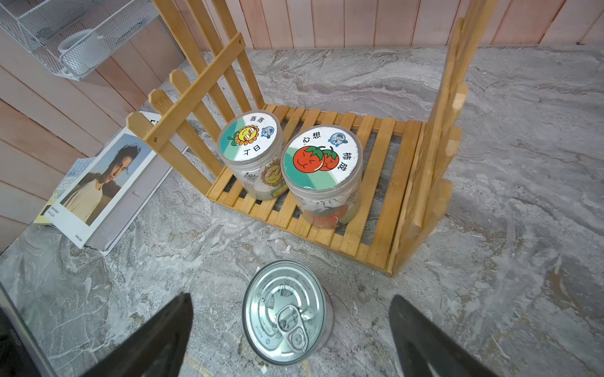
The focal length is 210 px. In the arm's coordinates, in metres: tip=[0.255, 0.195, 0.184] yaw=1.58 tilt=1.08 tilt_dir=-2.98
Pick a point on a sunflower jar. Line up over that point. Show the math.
Sunflower jar: pixel (248, 143)
Where the gripper would land: (322, 321)
Offset right in the picture ≈ -0.069 m
Offset up in the picture ≈ 0.169 m
Picture right, in the arm's axes = (cos(yaw), sin(yaw)) = (cos(1.58), sin(1.58)) = (-0.009, 1.000)
Picture up, in the arm's axes = (-sin(yaw), cos(yaw)) = (-1.000, -0.009)
Move = offset right · picture right + offset up · picture up = -0.069 · (-0.009, 1.000) + 0.169 · (-1.000, -0.009) = (-0.168, -0.071) m
Goal = tip + move = (0.255, 0.195) + (-0.168, -0.071) = (0.087, 0.124) m
Distance to move = √((-0.168)² + (-0.071)²) = 0.182 m
Lined up before moving (within 0.02 m)? 0.182 ≥ 0.02, so no
